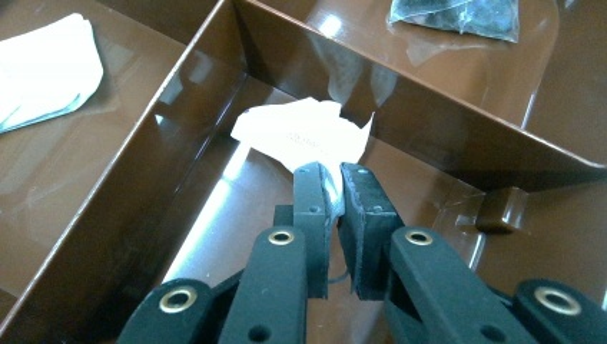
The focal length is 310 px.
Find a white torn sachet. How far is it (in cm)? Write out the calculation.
Pixel: (52, 68)
Endpoints: (32, 32), (57, 117)
Size in pixels = √((57 - 32)² + (117 - 32)²) = 89 px
True size ≈ 3.8 cm
Depth = focal length · true size / size in pixels = 310 · 3.8 / 89 = 13.2 cm
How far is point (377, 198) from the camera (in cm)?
8.2
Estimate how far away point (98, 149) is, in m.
0.129
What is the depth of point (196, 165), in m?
0.129
